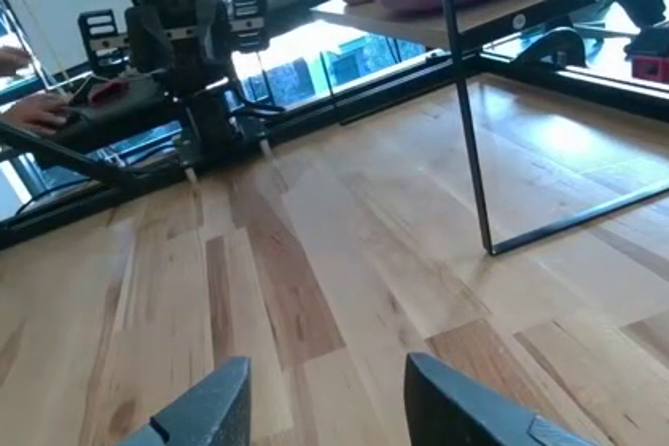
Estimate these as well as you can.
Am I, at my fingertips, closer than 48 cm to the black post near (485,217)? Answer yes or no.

Yes.

